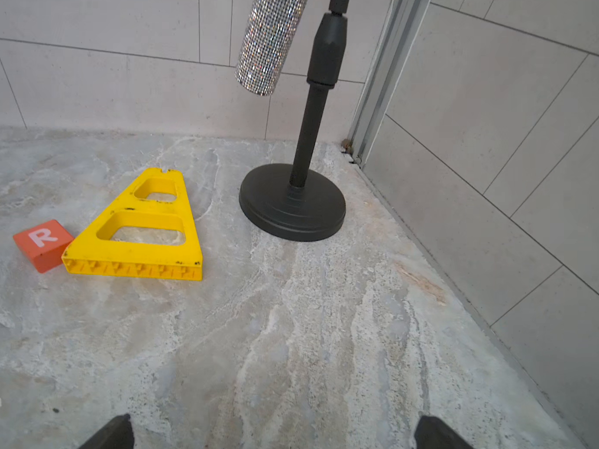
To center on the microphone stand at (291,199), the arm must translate right.
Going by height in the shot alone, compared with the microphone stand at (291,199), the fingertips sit lower.
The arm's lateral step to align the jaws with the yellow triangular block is 137 mm to the left.
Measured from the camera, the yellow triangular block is 220 mm away.
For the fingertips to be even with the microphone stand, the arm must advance 256 mm.
